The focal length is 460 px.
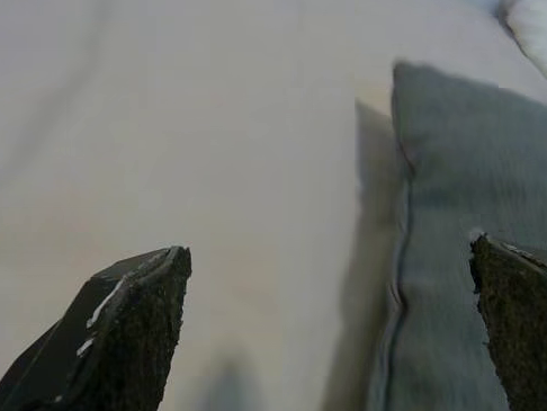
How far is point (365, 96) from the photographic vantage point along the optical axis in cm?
40.0

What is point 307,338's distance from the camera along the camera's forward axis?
218 millimetres

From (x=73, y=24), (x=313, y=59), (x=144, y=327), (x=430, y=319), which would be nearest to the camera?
(x=144, y=327)

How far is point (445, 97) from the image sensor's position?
319mm

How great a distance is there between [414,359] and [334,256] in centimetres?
8.2

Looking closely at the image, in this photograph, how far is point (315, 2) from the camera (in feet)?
1.695

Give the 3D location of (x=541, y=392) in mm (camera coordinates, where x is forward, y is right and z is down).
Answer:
(76, 45, 32)

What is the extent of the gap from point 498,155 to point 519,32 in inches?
27.41

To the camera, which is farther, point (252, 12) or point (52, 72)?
point (252, 12)

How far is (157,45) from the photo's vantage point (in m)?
0.338

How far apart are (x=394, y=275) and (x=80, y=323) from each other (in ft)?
0.632

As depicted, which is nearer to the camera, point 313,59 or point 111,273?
point 111,273

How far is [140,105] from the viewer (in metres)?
0.286

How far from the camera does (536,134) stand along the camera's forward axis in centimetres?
26.5

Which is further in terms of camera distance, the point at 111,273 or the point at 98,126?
the point at 98,126

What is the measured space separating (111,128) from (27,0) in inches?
5.29

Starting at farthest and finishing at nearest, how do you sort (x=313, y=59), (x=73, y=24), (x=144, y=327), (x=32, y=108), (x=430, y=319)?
(x=313, y=59), (x=73, y=24), (x=32, y=108), (x=430, y=319), (x=144, y=327)

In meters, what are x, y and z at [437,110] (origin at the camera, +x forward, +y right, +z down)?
(0.310, 0.111, -0.064)

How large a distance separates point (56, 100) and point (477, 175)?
238 millimetres

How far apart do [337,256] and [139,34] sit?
219mm

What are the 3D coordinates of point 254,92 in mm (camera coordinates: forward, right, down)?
(343, -14, -83)

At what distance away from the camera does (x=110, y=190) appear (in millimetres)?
234

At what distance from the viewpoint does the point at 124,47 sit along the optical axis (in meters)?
0.322
